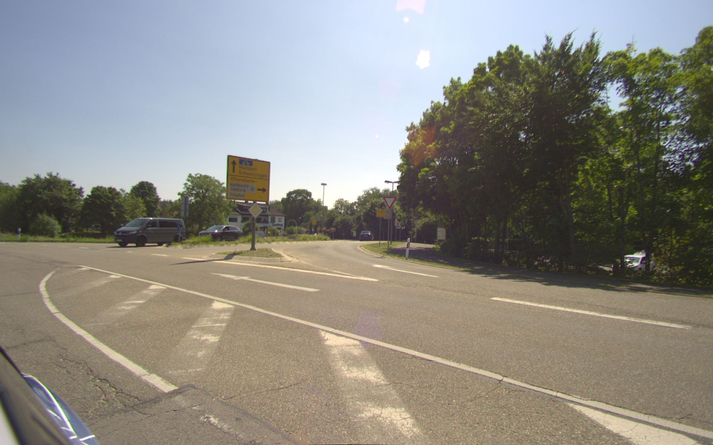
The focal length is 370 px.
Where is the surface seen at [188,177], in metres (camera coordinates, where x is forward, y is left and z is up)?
(61.33, 27.00, 7.09)

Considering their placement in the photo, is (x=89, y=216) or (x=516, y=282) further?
(x=89, y=216)

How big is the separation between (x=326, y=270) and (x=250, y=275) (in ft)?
7.50

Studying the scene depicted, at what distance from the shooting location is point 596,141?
17.9 metres

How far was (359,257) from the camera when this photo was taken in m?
17.3

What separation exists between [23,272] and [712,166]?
23550 mm

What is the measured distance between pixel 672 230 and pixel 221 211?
2383 inches

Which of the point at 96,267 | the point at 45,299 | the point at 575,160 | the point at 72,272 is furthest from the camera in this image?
the point at 575,160

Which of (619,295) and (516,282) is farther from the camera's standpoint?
(516,282)

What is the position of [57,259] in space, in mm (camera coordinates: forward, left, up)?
(16029, 12719, -1601)

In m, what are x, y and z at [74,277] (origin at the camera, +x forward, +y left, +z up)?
(10.51, 7.85, -1.54)

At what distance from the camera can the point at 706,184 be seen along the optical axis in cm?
1401

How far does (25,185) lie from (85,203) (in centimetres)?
974

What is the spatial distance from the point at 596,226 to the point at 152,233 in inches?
1053

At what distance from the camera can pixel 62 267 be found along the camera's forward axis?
12878 millimetres

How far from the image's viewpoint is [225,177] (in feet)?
55.2

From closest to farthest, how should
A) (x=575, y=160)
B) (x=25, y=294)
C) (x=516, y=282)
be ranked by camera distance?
(x=25, y=294) < (x=516, y=282) < (x=575, y=160)

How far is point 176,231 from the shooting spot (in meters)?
27.4

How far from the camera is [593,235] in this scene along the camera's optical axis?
18264mm

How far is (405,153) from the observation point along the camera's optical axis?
1176 inches

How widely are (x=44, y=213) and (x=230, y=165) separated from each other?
67.4 m

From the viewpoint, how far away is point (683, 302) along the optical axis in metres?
7.30

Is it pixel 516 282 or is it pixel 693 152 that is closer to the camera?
pixel 516 282
